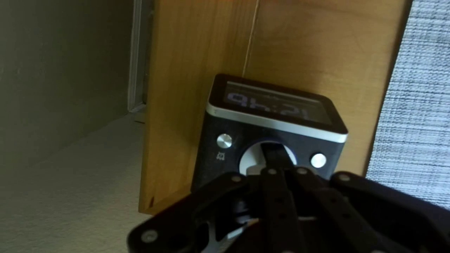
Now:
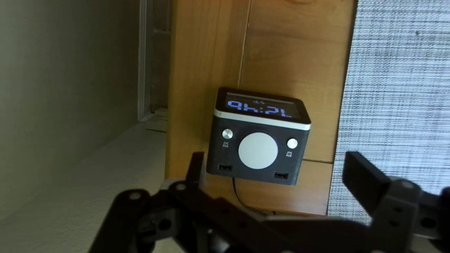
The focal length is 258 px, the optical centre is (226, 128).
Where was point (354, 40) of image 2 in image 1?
[411, 18]
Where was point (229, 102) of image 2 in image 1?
[229, 95]
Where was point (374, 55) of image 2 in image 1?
[436, 41]
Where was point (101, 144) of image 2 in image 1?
[81, 136]
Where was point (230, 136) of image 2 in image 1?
[227, 144]
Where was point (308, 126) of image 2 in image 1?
[344, 137]
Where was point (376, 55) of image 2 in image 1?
[438, 42]
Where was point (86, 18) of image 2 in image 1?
out of view
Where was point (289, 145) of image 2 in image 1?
[313, 163]
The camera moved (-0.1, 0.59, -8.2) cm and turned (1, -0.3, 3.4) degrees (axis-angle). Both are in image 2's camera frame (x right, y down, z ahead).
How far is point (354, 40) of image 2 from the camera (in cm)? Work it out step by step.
In image 1: (411, 18)
Lens distortion: small
Without the rotation = (411, 18) rotated by (-1, 0.3, -3.4) degrees = (405, 12)
Parallax in x = 405 - 354 = 51 px
Pixels from centre = 405 - 226 = 179 px
Depth = (focal length * move right - pixels from centre * move ahead) / parallax = (258 * (-0.1) - 179 * (-8.2)) / 51 = (-25.8 - (-1467.8)) / 51 = 1442 / 51 = 28.3 cm
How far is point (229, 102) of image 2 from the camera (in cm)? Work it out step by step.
In image 1: (229, 95)
Lens distortion: small
Without the rotation = (229, 95) rotated by (-1, 0.3, -3.4) degrees = (229, 99)
Parallax in y = 99 - 102 = -3 px, too small to triangulate
Depth by eye: about 26.8 cm
